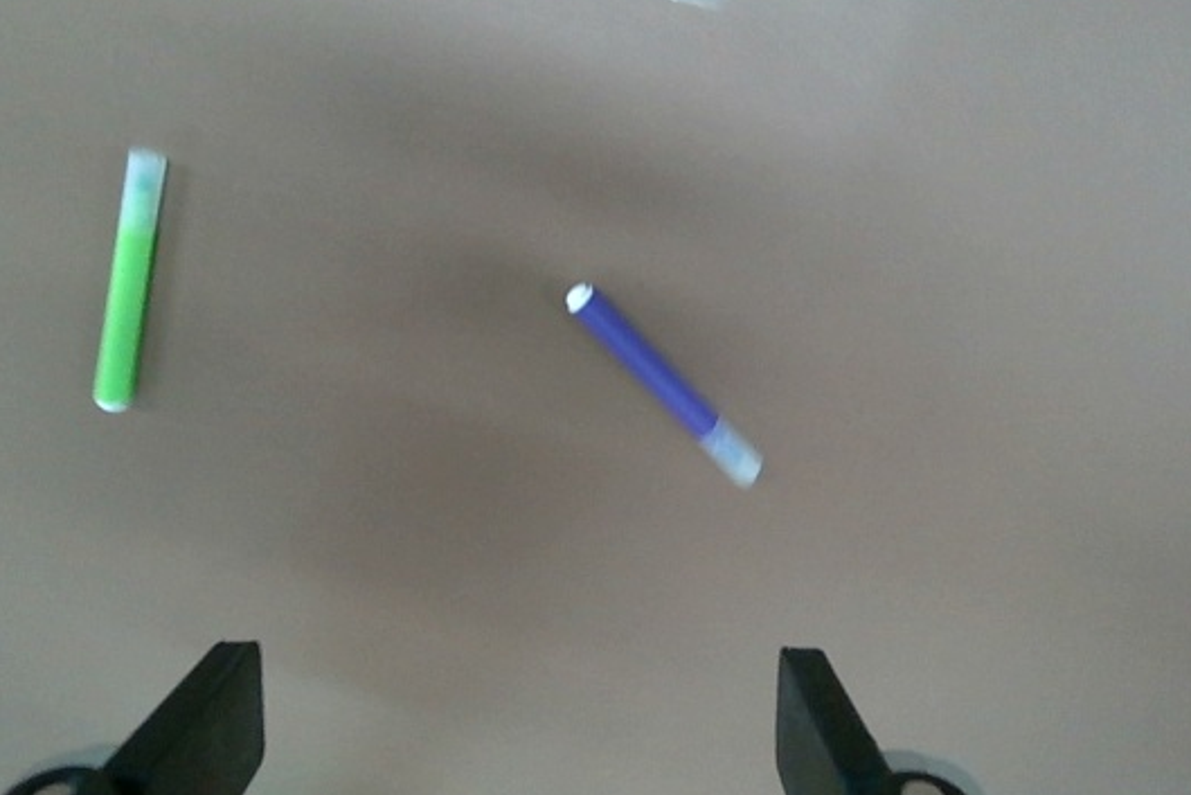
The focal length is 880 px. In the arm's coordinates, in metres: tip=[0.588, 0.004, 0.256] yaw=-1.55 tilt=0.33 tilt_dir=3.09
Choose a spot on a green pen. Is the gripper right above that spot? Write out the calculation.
Green pen: at (124, 284)
Where the gripper would land: (567, 242)
Gap right in the image ≈ -0.208 m
Gap up in the image ≈ -0.017 m
Image right, in the arm's axes = (cos(yaw), sin(yaw)) = (cos(-1.55), sin(-1.55)) = (0.021, -1.000)
Image up, in the arm's axes = (-sin(yaw), cos(yaw)) = (1.000, 0.021)
Move = gap right × image right + gap up × image up = -0.208 × (0.021, -1.000) + (-0.017) × (1.000, 0.021) = (-0.021, 0.208) m
New position = tip + move = (0.588, 0.004) + (-0.021, 0.208) = (0.567, 0.212) m
Distance to move = √((-0.021)² + 0.208²) = 0.209 m
Lined up (within 0.02 m)? 0.209 ≥ 0.02, so no
